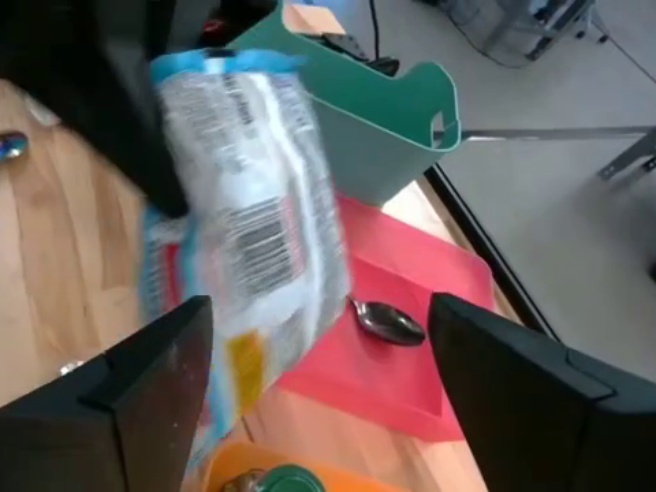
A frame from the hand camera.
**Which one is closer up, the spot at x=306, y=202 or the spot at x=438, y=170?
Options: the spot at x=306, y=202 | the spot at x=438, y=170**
the spot at x=306, y=202

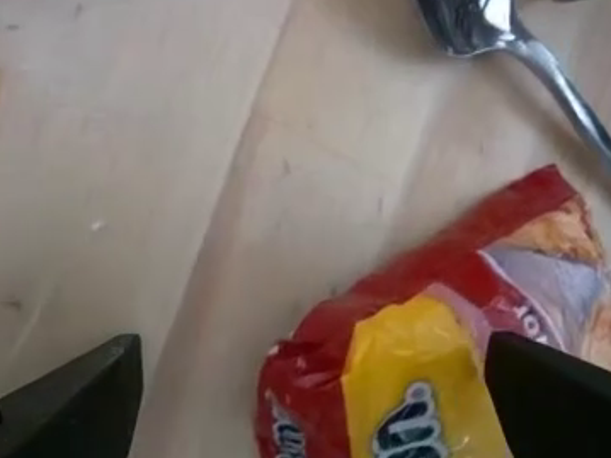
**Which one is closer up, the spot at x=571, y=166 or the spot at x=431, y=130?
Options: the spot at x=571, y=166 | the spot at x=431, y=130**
the spot at x=431, y=130

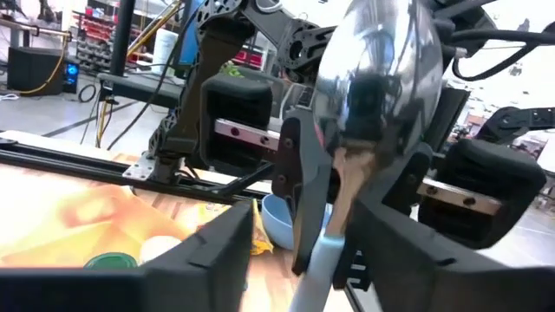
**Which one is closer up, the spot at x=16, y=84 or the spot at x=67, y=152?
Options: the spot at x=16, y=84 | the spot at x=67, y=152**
the spot at x=67, y=152

